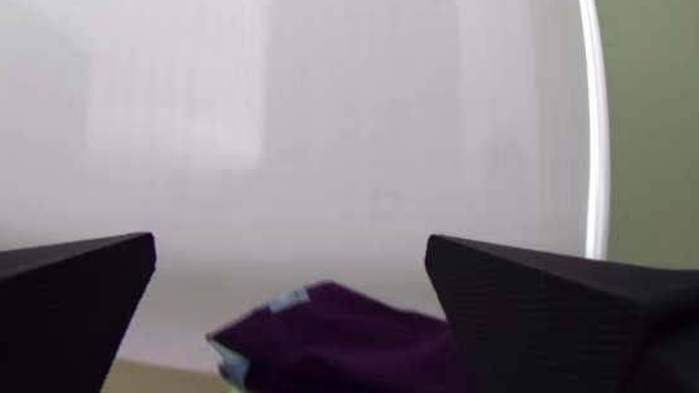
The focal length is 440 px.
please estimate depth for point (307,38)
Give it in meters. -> It's 0.647 m away.
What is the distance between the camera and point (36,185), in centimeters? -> It's about 59.5 cm away.
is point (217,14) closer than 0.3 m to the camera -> No.
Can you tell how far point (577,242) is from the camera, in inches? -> Point (577,242) sits about 28.6 in away.
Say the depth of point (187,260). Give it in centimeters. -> The camera is 63.4 cm from point (187,260).
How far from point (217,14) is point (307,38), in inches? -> I'd say 6.0 in.
